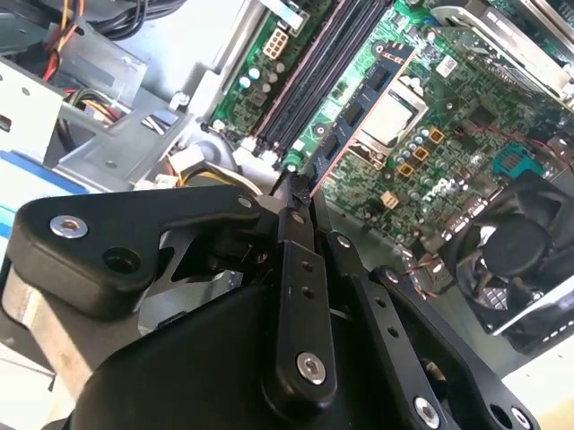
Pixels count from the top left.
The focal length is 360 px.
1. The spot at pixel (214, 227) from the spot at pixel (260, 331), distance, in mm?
36mm
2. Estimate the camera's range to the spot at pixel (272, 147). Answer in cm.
29cm
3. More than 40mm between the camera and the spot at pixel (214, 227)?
Yes
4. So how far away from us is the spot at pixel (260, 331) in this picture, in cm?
7cm
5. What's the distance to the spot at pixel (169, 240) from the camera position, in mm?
88mm
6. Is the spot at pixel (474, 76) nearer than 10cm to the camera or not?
No
